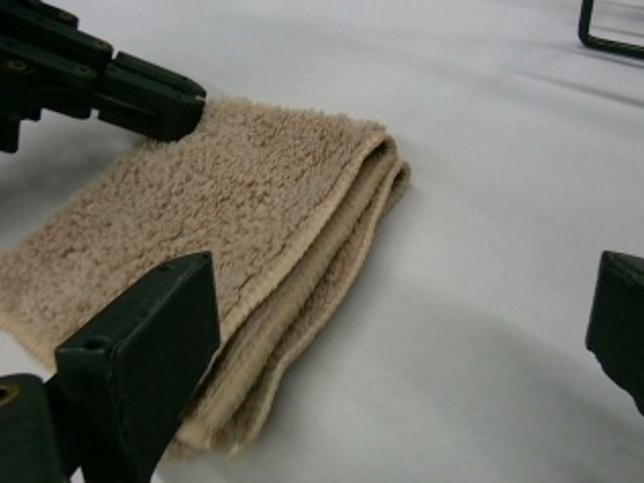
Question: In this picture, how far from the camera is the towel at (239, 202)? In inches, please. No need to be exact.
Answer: 7 in or so.

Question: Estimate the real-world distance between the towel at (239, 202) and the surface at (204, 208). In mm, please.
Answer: They're about 14 mm apart.

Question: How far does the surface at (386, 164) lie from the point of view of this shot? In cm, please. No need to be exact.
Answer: The camera is 16 cm from the surface at (386, 164).

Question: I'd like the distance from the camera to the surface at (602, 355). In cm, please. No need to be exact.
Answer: The camera is 8 cm from the surface at (602, 355).

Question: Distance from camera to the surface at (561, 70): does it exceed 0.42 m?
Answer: no

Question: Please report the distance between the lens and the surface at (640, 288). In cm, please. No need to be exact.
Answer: Roughly 7 cm.

